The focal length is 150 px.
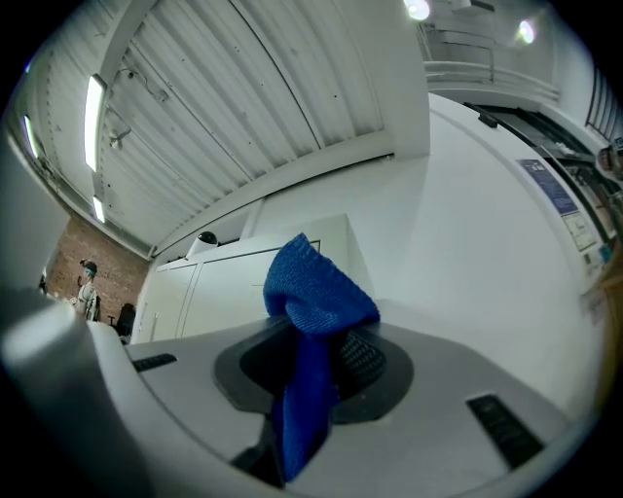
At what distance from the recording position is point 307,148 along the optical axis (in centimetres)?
106.4

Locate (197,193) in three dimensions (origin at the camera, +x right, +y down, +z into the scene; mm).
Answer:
(-1441, -637, 1483)

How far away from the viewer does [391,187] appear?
2.383 ft

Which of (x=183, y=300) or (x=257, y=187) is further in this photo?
(x=257, y=187)

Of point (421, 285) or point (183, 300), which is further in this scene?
point (421, 285)

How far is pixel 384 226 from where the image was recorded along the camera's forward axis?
63.7 cm

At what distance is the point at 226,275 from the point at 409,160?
109.6 centimetres

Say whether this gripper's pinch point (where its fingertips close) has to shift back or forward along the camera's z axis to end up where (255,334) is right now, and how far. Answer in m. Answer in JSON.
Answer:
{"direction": "back", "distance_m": 0.038}

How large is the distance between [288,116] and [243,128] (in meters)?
0.371

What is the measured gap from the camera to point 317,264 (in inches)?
3.18

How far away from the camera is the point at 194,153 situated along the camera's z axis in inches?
40.85

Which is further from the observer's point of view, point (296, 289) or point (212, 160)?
point (212, 160)

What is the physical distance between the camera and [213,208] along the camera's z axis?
160.6 centimetres

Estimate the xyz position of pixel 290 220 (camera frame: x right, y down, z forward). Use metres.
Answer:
(-0.154, -0.161, 0.955)

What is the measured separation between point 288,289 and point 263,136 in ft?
4.329

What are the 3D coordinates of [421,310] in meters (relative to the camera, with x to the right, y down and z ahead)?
(0.365, 0.224, 0.408)

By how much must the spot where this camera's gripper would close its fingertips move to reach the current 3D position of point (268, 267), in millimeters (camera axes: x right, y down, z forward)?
(-48, -25, 66)

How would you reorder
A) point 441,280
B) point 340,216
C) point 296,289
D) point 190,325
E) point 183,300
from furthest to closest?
1. point 441,280
2. point 183,300
3. point 190,325
4. point 340,216
5. point 296,289

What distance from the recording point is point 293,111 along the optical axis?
816 millimetres

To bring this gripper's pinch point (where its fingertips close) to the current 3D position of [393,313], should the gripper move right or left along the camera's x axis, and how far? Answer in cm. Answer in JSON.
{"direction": "right", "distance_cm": 28.5}

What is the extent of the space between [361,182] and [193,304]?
3.130 ft

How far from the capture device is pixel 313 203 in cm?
93.4

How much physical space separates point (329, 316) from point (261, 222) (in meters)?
1.142

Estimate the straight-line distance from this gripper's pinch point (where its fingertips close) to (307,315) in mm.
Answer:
28

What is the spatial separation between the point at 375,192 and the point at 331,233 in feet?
2.427

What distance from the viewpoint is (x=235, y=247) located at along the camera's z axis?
0.231 meters

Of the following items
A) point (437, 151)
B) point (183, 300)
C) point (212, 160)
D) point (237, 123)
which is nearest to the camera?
point (183, 300)
